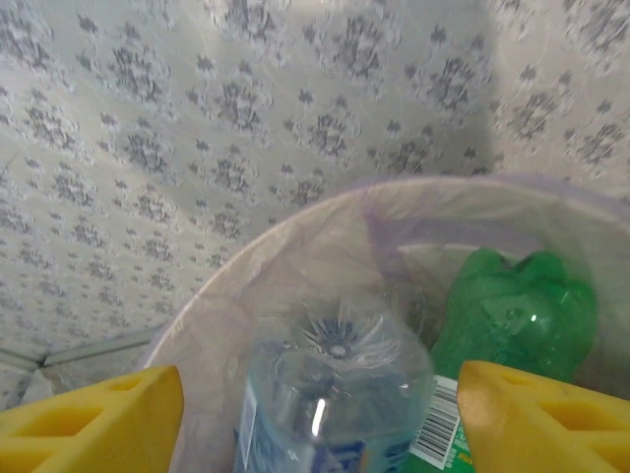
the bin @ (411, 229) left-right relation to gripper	Right.
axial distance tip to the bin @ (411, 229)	5 inches.
